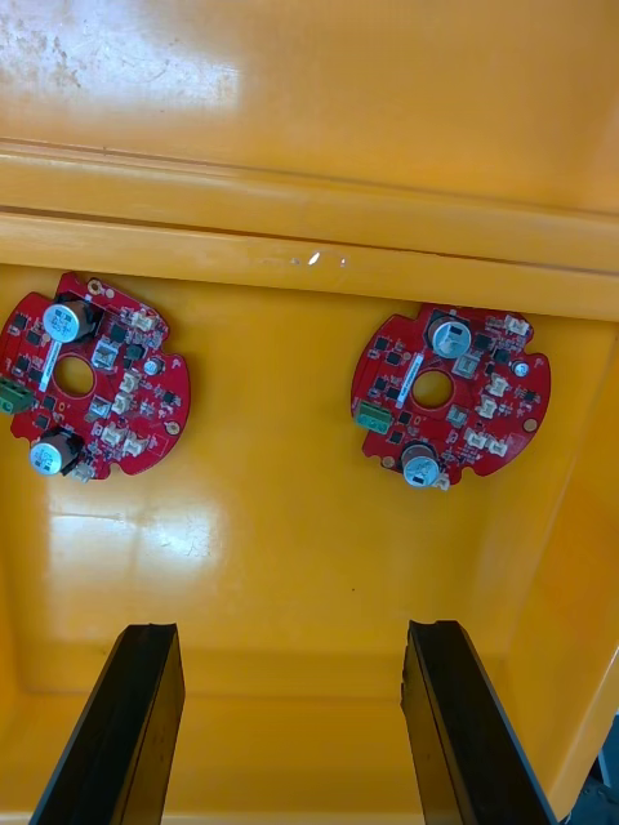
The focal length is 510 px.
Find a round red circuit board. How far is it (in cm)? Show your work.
Position in the image: (495, 400)
Opposite edges: (352, 390), (547, 404)
Span in the image = √((547 - 352)² + (404 - 390)²) = 196 px
Physical span ≈ 9.2 cm
Distance from the camera = focal length × physical span / span in the image = 510 × 9.2 / 196 = 23.9 cm
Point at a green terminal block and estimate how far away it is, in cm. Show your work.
Position in the image: (370, 417)
Opposite edges: (356, 411), (391, 425)
Span in the image = √((391 - 356)² + (425 - 411)²) = 38 px
Physical span ≈ 1.7 cm
Distance from the camera = focal length × physical span / span in the image = 510 × 1.7 / 38 = 22.8 cm
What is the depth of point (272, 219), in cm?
15.4
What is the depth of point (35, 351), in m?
0.226
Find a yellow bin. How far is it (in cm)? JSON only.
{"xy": [529, 105], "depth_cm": 20.3}
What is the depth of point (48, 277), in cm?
21.9
